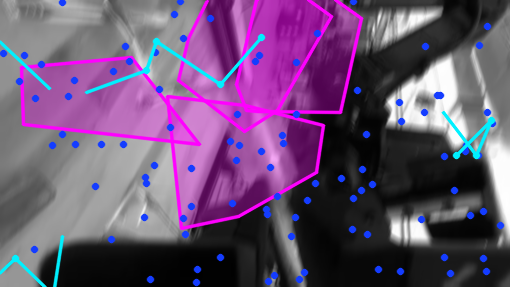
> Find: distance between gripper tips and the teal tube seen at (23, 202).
218 mm.
